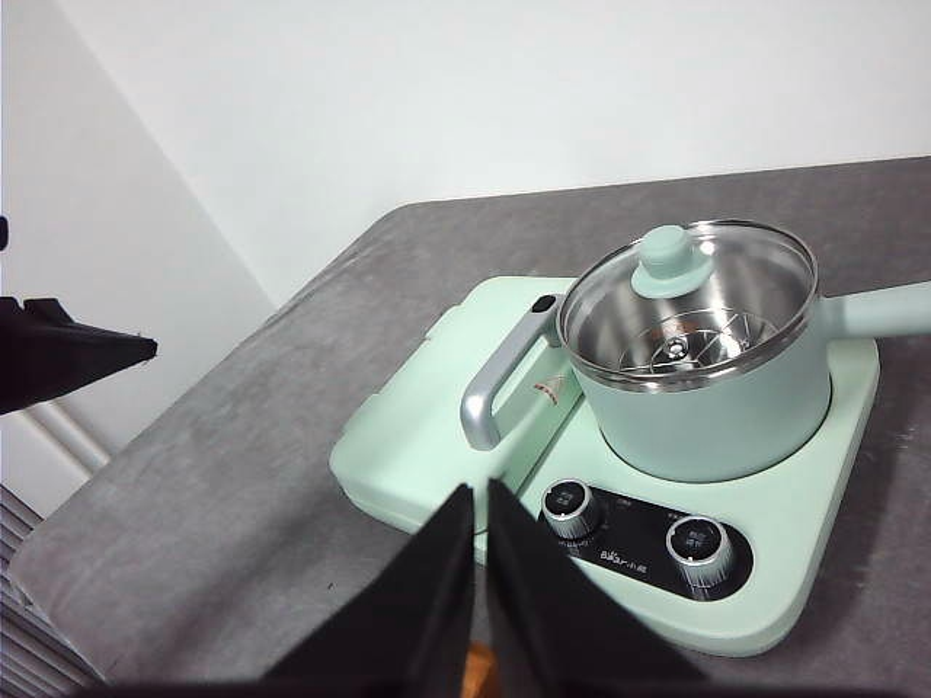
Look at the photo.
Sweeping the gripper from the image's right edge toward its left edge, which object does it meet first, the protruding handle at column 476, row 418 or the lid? the lid
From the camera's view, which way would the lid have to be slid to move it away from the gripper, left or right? right
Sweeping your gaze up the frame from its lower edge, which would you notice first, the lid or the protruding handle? the protruding handle
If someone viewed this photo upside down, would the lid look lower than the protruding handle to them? yes
